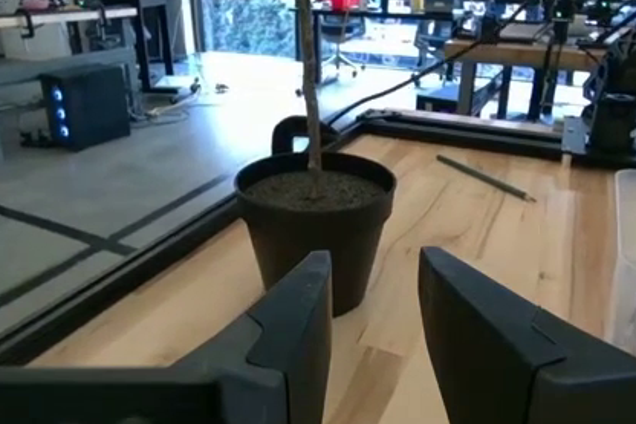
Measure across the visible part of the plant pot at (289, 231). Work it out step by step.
Real size ≈ 10.3 cm
Opposite edges: (239, 202), (376, 245)
Apparent size = sqrt((376 - 239)^2 + (245 - 202)^2) = 144 px
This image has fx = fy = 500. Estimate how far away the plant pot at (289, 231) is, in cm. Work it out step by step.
Depth = focal length * real size / apparent size = 500 * 10.3 / 144 = 35.8 cm
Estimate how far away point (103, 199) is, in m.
2.59
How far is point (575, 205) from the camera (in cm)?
56.7
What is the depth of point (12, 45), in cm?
345.8
